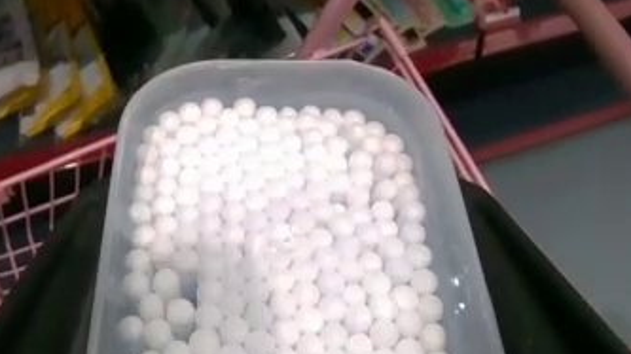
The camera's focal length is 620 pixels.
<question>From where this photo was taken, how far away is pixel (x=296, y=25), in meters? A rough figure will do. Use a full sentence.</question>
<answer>Pixel (x=296, y=25) appears at a camera distance of 0.96 meters.</answer>
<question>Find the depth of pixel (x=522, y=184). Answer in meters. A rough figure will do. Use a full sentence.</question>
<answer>The camera sees pixel (x=522, y=184) at a depth of 1.66 meters.</answer>
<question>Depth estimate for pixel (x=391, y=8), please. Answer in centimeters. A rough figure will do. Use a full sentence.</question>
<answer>In camera coordinates, pixel (x=391, y=8) has a depth of 104 centimeters.</answer>
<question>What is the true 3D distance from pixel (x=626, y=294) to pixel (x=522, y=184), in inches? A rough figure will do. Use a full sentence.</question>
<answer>Taking depth into account, pixel (x=626, y=294) and pixel (x=522, y=184) are 14 inches apart.</answer>
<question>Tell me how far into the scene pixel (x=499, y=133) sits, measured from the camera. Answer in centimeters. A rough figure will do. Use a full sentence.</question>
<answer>The distance between the lens and pixel (x=499, y=133) is 155 centimeters.</answer>
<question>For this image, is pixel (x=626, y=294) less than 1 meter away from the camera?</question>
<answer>no</answer>
